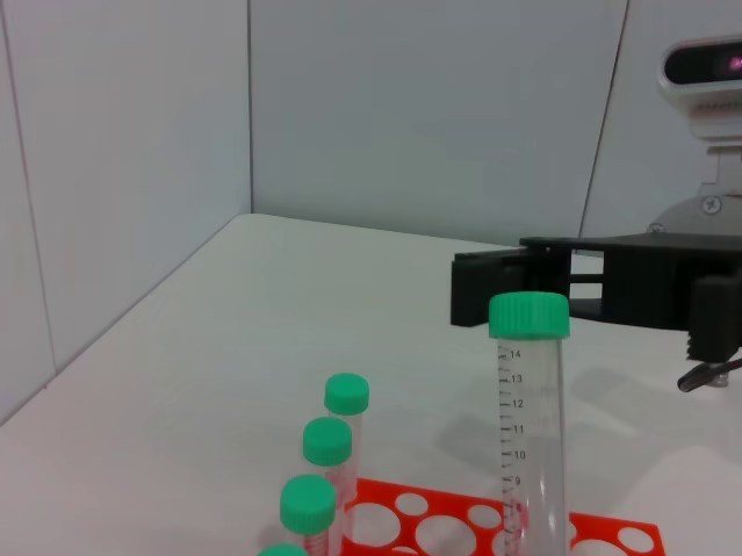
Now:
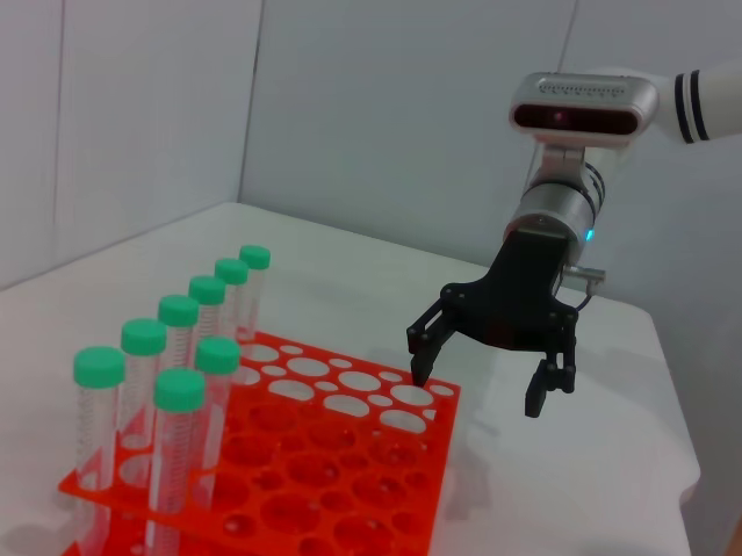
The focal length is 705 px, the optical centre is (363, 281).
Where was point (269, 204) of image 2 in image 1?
[288, 208]
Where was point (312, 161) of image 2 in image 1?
[333, 152]
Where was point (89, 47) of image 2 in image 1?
[50, 82]
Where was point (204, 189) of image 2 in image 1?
[213, 209]
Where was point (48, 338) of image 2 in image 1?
[69, 504]
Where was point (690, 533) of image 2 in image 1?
out of view
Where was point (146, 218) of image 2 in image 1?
[154, 268]
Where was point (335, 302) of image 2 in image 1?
[406, 350]
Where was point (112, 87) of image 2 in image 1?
[87, 126]
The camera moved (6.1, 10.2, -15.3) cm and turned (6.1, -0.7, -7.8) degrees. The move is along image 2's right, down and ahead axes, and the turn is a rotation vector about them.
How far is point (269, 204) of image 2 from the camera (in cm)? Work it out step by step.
In image 1: (288, 208)
Lens distortion: small
Without the rotation = (288, 208) rotated by (-6.1, 0.7, 7.8) degrees = (303, 274)
Parallax in y = 274 - 204 = 70 px
Pixels from centre = 274 - 281 = -7 px
Depth = (focal length * move down - pixels from centre * move ahead) / parallax = (705 * 10.2 - (-7) * (-15.3)) / 70 = (7191 - 107.1) / 70 = 7083.9 / 70 = 101.2 cm
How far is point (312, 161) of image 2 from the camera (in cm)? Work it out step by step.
In image 1: (333, 152)
Lens distortion: small
Without the rotation = (333, 152) rotated by (-6.1, 0.7, 7.8) degrees = (354, 226)
Parallax in y = 226 - 161 = 65 px
Pixels from centre = 226 - 281 = -55 px
Depth = (focal length * move down - pixels from centre * move ahead) / parallax = (705 * 10.2 - (-55) * (-15.3)) / 65 = (7191 - 841.5) / 65 = 6349.5 / 65 = 97.7 cm
